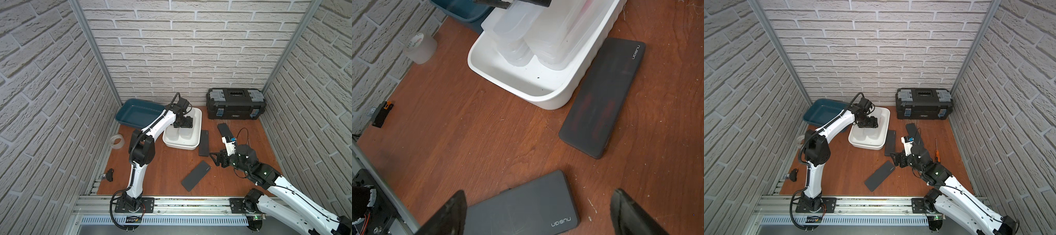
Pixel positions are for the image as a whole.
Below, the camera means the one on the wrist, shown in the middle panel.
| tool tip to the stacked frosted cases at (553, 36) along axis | 25.1 cm |
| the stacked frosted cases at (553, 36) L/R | right |
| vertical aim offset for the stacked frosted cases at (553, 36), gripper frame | 4.6 cm up |
